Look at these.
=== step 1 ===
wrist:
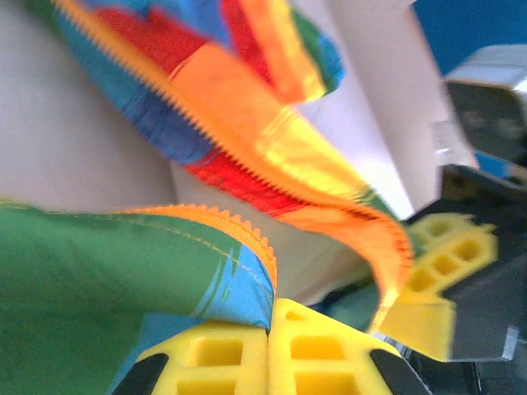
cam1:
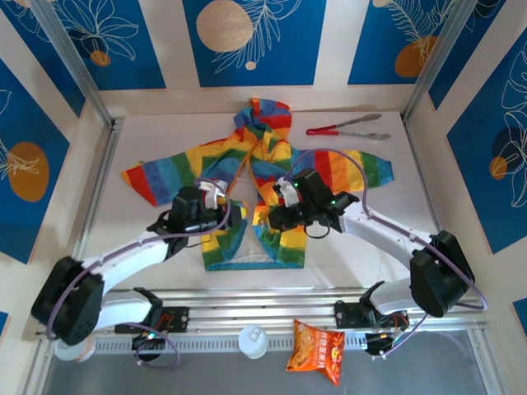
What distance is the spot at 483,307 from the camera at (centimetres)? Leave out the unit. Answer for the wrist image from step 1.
12.8
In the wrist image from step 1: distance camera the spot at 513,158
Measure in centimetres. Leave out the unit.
13.5
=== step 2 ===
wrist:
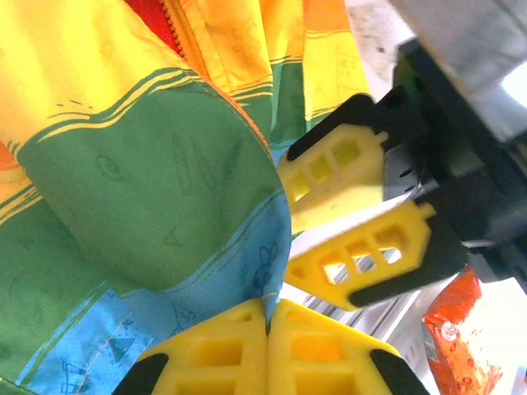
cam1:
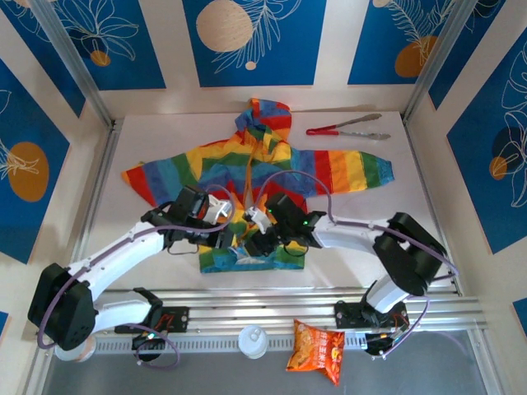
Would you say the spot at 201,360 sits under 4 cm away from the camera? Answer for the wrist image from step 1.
No
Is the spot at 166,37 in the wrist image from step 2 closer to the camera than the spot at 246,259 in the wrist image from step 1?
No
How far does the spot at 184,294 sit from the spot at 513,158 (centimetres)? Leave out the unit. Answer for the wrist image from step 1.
14.3
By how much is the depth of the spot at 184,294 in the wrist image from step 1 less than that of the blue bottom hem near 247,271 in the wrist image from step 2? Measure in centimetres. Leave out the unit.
2.7
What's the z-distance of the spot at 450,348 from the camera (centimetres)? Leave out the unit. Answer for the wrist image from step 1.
13.4
